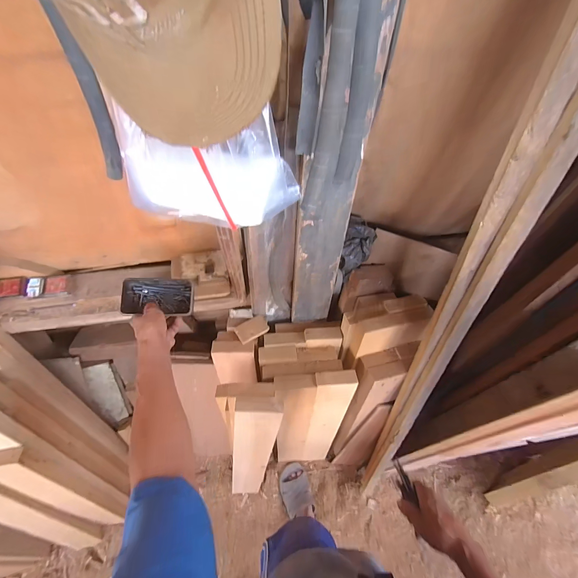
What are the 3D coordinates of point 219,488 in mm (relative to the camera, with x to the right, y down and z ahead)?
(-279, 801, 1151)

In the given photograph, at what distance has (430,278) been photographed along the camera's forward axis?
2.515ft

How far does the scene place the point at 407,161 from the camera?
0.566 metres

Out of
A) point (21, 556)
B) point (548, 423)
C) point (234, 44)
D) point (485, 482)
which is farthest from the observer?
point (485, 482)

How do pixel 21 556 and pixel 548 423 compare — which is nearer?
pixel 548 423

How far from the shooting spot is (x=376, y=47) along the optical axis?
1.114 feet

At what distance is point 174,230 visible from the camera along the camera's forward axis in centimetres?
67.1

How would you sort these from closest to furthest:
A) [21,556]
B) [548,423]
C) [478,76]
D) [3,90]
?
[3,90], [478,76], [548,423], [21,556]

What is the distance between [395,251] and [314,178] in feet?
1.165

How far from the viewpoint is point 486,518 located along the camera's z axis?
3.924ft

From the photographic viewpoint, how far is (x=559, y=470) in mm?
897

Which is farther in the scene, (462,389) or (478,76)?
(462,389)

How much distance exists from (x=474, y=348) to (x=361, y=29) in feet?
2.149

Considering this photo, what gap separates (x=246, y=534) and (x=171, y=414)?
0.978m

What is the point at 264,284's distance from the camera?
67.9cm

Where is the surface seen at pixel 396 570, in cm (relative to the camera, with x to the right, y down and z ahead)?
(40.7, 106.7, 108.7)

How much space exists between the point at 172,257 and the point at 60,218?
239 millimetres

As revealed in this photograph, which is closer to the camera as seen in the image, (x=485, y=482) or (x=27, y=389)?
(x=27, y=389)

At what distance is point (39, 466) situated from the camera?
28.21 inches

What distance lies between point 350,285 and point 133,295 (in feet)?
1.675

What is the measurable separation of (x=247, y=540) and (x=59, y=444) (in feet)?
2.485

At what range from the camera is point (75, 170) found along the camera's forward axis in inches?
19.72

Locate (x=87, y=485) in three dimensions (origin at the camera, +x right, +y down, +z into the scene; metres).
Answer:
(-0.608, 0.593, 0.867)
